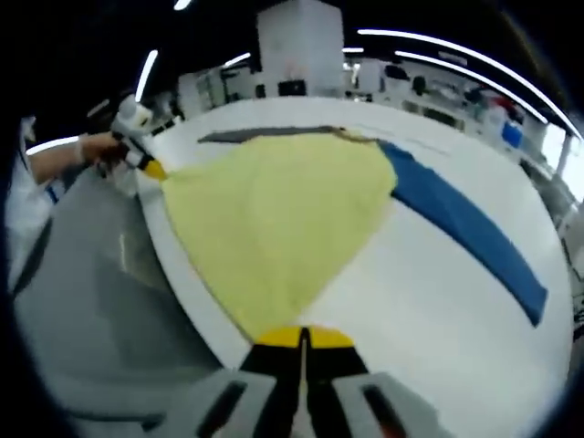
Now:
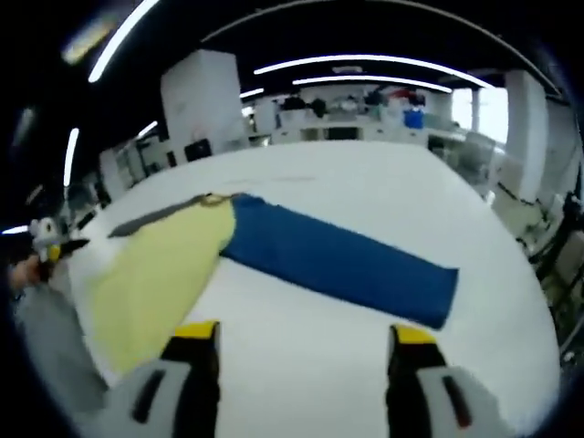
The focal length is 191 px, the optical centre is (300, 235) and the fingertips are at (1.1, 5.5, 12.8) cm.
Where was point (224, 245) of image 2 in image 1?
[390, 185]
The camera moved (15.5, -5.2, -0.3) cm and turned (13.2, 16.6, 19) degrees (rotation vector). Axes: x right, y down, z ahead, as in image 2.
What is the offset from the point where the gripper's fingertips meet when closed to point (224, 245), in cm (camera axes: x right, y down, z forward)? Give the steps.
In image 1: (390, 185)
Lens distortion: too large to triangulate
Depth by eye ≈ 28.1 cm
Right of the camera ≈ -11.9 cm
Down from the camera ≈ 1.5 cm
Offset = (right, down, depth) − fingertips = (-11.9, 1.5, 28.1) − (1.1, 5.5, 12.8) = (-13.0, -4.0, 15.3) cm
Is that point where the fingertips would close? no
